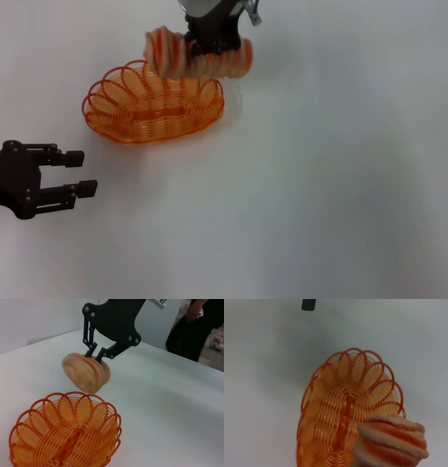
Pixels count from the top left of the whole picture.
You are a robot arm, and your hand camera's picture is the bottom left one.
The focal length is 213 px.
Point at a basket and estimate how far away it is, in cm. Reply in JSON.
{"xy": [66, 435], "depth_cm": 31.4}
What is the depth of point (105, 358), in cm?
62.4
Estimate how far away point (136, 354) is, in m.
0.72
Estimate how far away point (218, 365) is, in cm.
276.0
